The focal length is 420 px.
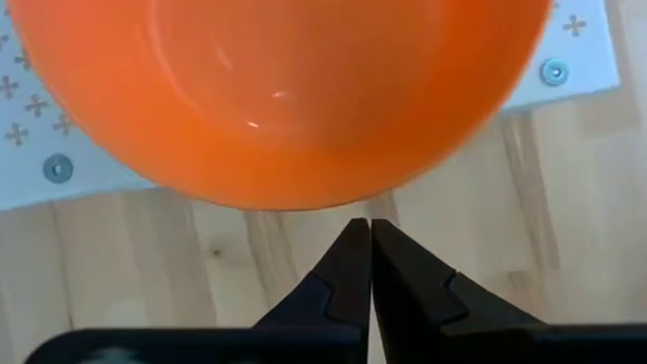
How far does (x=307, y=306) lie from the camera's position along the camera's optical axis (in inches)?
2.53

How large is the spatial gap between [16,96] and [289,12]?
0.097 metres

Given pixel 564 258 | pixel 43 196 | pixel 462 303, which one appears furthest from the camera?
pixel 564 258

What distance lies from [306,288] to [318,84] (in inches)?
2.88

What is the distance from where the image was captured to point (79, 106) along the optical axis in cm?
9.0

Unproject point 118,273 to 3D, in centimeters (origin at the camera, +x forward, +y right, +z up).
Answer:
(28.0, -13.3, -6.0)

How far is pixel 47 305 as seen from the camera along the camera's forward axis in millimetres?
281

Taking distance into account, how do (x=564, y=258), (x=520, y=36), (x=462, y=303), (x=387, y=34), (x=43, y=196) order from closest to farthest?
(x=462, y=303) < (x=520, y=36) < (x=387, y=34) < (x=43, y=196) < (x=564, y=258)

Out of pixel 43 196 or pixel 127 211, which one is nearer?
pixel 43 196

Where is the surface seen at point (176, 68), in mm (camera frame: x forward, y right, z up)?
(124, -43, 33)

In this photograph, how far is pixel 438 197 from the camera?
27.7 centimetres

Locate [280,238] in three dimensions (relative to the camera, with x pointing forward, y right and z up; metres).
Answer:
(0.278, -0.028, -0.037)

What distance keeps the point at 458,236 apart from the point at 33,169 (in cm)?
23.3

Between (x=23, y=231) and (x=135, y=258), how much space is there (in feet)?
0.244

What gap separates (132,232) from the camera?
0.279 m

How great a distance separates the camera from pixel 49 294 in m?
0.281

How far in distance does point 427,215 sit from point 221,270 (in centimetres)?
13.9

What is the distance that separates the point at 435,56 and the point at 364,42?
2.1 centimetres

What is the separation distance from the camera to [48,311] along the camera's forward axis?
281mm

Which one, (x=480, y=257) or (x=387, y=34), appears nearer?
(x=387, y=34)

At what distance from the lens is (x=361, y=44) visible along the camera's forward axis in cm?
12.4

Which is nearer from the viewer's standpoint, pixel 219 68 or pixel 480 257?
pixel 219 68

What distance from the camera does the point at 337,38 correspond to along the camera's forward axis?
0.125 meters
